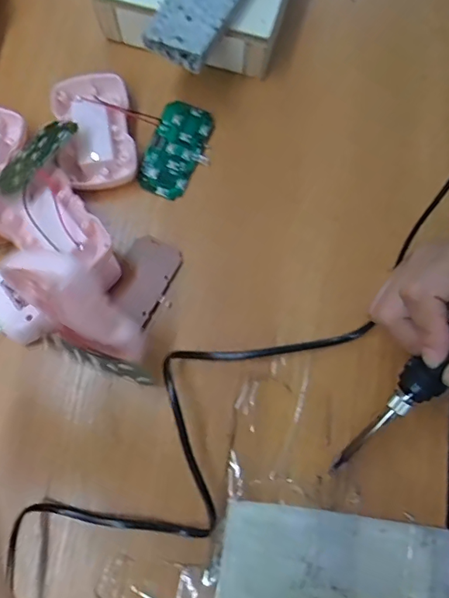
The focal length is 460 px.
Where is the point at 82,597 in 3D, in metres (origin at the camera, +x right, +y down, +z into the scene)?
(-0.087, 0.183, 0.284)

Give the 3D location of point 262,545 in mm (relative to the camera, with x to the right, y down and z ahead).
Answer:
(23, 152, 284)

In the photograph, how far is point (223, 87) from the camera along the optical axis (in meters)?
0.38

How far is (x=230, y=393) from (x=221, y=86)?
0.807 ft

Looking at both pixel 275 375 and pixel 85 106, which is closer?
pixel 275 375

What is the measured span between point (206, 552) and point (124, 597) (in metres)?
0.06

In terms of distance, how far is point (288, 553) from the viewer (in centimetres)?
28.3

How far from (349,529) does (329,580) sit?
0.03 metres

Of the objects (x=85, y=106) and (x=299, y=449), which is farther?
(x=85, y=106)

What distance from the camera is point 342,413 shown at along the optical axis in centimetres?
31.1

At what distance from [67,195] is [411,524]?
0.31 m

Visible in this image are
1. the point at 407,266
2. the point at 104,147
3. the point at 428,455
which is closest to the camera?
the point at 407,266

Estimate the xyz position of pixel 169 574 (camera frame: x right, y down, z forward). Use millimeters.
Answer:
(-34, 170, 285)

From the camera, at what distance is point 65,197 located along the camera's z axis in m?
0.32

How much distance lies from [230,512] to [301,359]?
10.8cm

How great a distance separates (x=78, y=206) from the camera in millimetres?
312

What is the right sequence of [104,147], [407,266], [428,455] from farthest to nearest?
[104,147] → [428,455] → [407,266]

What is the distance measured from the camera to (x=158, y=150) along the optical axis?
34.9cm

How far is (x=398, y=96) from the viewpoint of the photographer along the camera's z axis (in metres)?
0.37

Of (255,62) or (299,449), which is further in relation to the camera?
(255,62)

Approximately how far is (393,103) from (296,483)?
0.30 m

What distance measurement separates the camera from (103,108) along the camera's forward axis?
34.5 centimetres

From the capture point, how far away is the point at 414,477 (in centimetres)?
30.2
